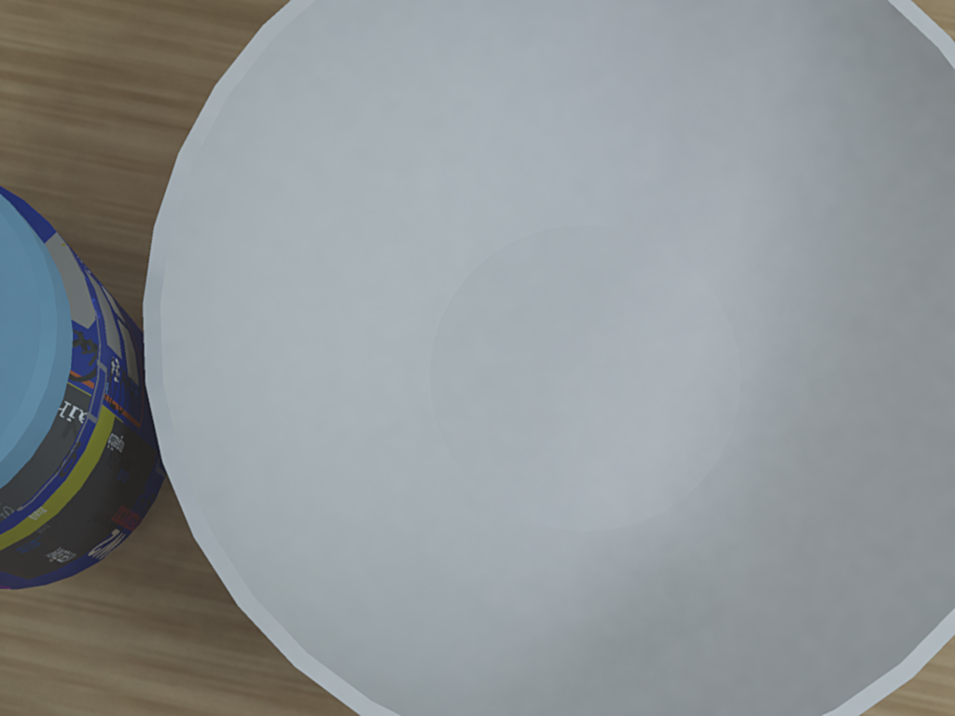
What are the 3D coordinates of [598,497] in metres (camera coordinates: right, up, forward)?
(0.025, -0.028, 0.375)

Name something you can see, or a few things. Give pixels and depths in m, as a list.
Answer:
- bowl (572, 351): 0.381 m

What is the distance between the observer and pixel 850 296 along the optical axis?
0.37 meters

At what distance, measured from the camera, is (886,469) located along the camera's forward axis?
1.172ft

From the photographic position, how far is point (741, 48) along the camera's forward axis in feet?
1.19

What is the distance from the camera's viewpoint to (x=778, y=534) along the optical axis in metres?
0.37

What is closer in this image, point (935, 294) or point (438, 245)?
point (935, 294)

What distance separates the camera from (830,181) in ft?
1.21

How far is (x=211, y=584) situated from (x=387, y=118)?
101 millimetres

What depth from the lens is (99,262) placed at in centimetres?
38.8

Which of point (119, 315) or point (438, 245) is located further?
point (438, 245)

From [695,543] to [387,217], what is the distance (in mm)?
91

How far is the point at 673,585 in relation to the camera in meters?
0.37

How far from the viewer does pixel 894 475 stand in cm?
35.5

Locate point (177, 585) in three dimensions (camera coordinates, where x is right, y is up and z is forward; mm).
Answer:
(-61, -46, 376)

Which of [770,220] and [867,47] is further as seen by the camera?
[770,220]

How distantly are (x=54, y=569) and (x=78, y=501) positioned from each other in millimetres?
38

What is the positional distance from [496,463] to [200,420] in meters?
0.07
